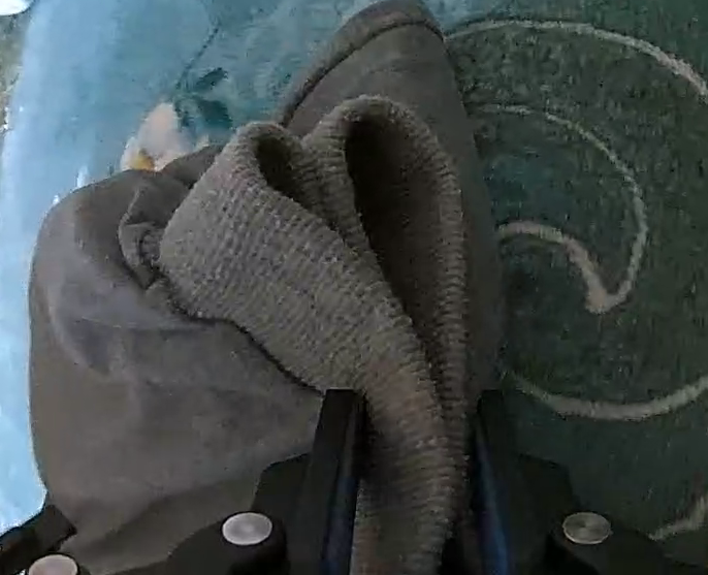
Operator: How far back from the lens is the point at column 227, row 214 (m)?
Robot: The depth is 0.120 m.
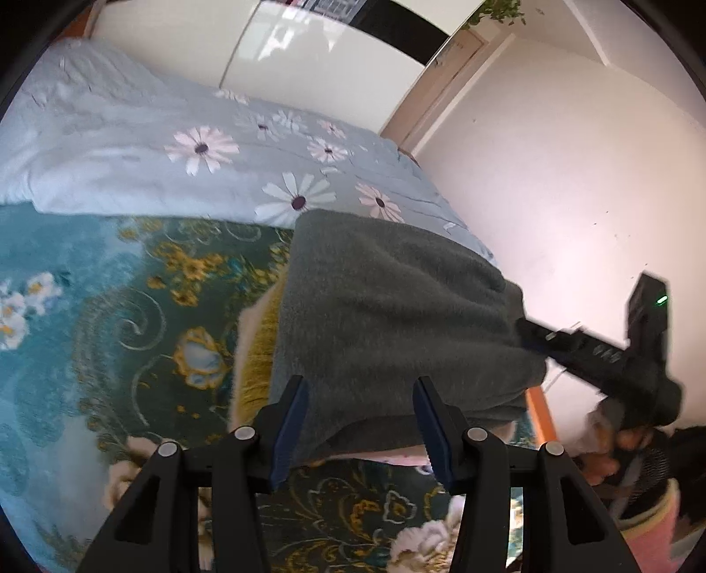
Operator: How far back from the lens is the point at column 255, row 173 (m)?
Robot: The depth is 0.505 m.
